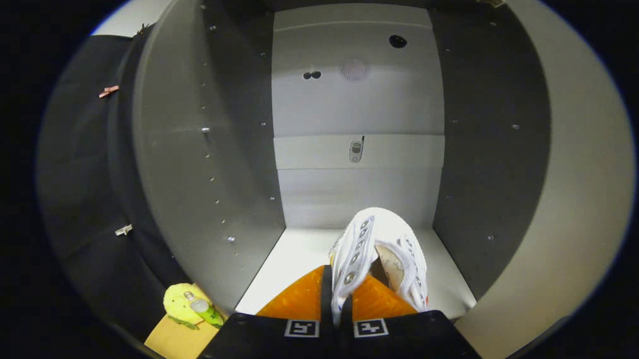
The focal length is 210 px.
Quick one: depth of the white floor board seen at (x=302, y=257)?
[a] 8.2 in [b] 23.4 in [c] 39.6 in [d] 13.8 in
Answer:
[d] 13.8 in
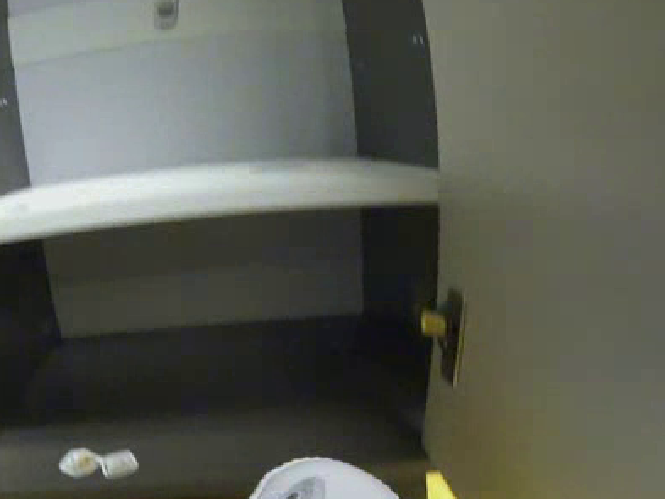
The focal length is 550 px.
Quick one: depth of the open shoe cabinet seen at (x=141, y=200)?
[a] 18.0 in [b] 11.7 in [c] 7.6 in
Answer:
[b] 11.7 in
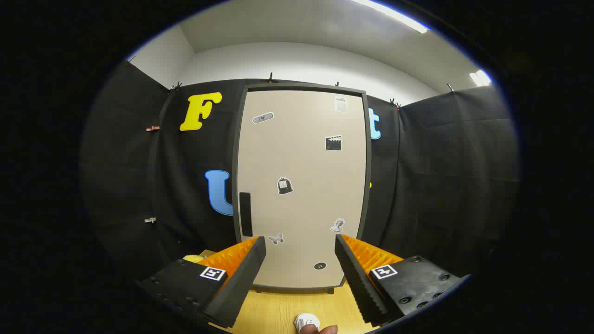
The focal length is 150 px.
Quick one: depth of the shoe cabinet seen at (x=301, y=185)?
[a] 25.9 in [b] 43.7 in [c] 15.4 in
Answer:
[c] 15.4 in
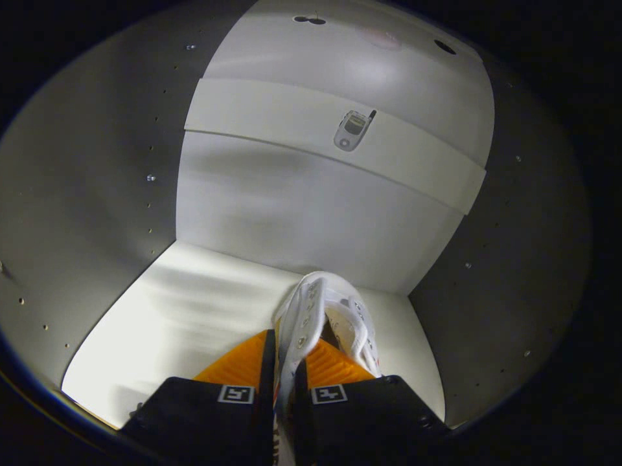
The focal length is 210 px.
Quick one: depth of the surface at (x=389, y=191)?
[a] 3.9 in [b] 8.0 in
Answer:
[b] 8.0 in
